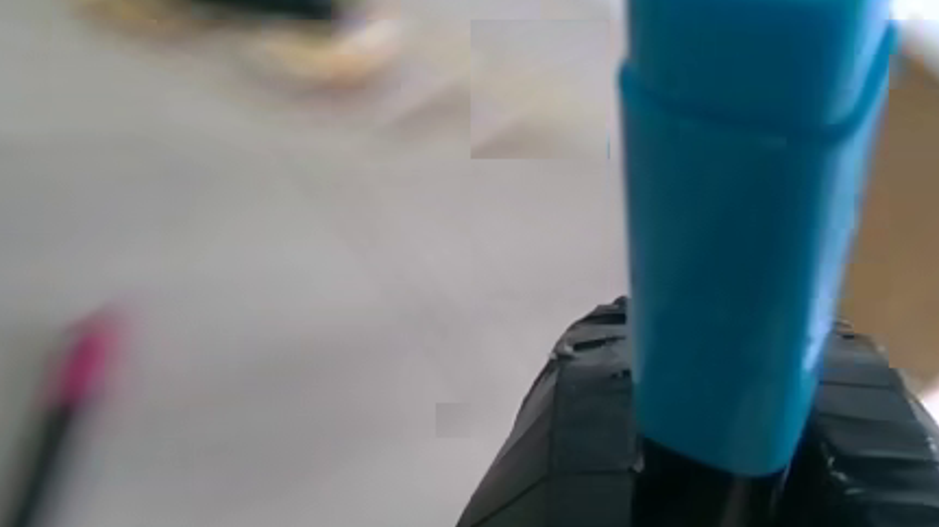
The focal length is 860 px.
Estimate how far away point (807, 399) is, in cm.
6.1
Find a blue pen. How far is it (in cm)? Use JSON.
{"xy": [752, 157], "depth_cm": 5.2}
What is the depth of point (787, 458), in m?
0.063
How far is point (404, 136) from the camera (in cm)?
39.4
